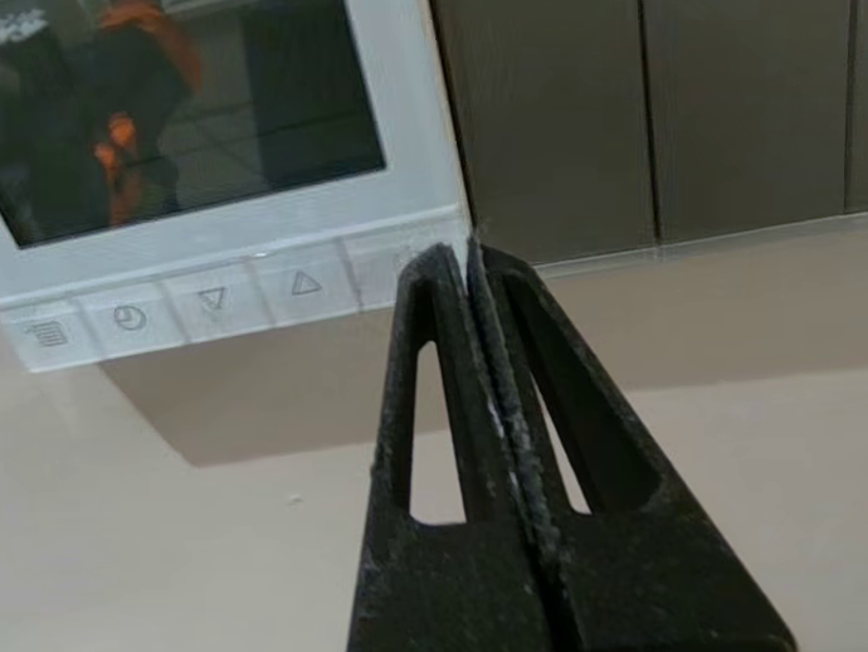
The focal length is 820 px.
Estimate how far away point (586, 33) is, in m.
0.111
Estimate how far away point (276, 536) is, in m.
0.187
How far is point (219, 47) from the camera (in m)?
0.113
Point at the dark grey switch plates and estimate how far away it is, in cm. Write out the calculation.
Pixel: (746, 49)
Edge pixels: (645, 49), (848, 49)
Apparent size = 848 − 645 = 203 px
Physical size ≈ 2.7 cm
Depth = focal length × physical size / apparent size = 820 × 2.7 / 203 = 10.9 cm
